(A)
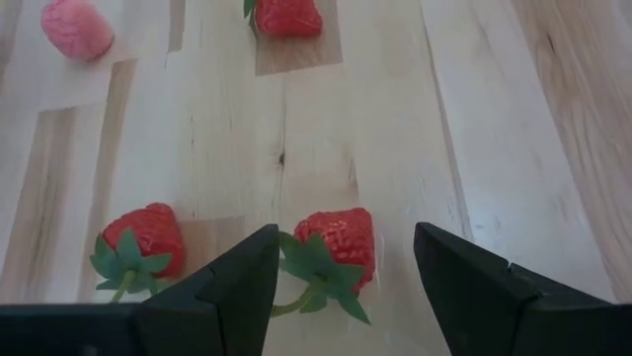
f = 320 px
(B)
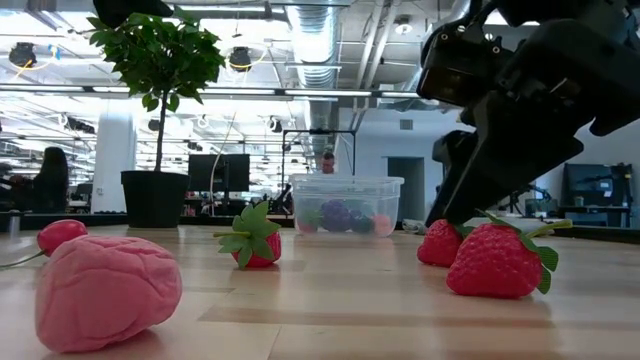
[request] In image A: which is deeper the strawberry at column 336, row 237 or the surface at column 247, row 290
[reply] the strawberry at column 336, row 237
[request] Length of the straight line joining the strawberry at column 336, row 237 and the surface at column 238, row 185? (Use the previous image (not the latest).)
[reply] My estimate is 6.3 centimetres.
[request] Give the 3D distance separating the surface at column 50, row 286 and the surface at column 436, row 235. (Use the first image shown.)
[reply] Just about 17.4 centimetres.
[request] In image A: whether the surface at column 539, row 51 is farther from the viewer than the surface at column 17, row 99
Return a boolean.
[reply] false
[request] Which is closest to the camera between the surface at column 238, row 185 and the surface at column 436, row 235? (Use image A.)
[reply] Closer: the surface at column 436, row 235
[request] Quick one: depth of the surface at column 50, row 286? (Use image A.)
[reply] About 15.0 centimetres.
